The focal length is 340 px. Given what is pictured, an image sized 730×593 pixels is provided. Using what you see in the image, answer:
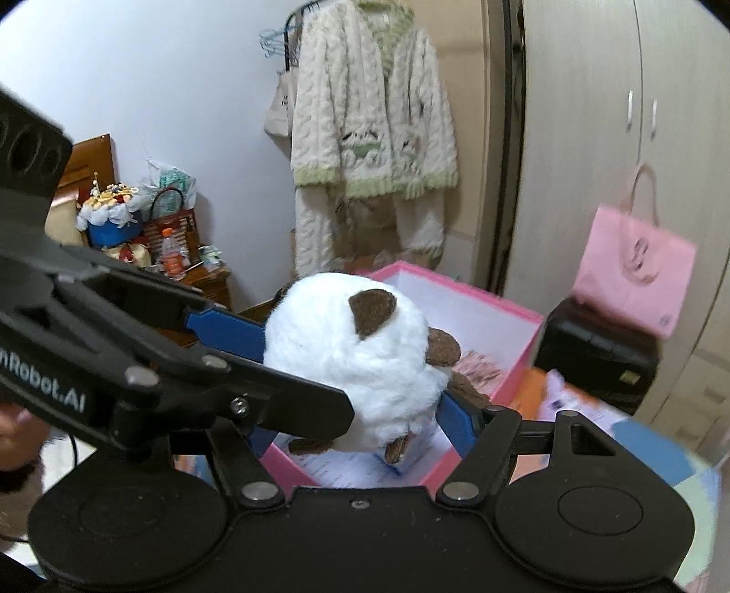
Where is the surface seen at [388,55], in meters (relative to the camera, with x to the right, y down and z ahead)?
(0.085, -0.759, 0.768)

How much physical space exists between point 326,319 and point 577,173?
0.950m

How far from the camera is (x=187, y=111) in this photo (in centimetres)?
101.0

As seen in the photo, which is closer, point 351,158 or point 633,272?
point 633,272

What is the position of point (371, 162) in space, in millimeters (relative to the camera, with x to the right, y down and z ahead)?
(34, -432, 873)

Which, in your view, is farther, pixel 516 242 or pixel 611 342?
pixel 516 242

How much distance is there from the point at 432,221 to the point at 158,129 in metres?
1.101

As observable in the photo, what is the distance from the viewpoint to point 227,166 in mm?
1228

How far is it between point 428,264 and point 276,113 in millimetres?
870

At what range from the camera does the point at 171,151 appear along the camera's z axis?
104.9 cm

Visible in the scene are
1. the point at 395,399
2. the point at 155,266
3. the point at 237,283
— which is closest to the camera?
the point at 395,399

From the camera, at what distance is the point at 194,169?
114.1 cm

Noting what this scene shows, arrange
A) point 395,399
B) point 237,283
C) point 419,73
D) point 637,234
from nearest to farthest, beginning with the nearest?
point 395,399 → point 637,234 → point 419,73 → point 237,283

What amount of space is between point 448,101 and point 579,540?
1.167 metres

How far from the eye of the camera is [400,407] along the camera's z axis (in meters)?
0.115

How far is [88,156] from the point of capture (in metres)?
0.810

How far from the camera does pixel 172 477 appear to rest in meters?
0.055

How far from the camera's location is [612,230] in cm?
66.8

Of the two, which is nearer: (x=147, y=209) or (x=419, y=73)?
(x=419, y=73)

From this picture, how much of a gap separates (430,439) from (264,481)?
0.288 meters

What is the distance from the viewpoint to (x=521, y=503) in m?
0.048

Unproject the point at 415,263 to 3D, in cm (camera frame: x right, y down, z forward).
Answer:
(20.3, -19.6, 120.0)

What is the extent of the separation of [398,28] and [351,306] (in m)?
1.073
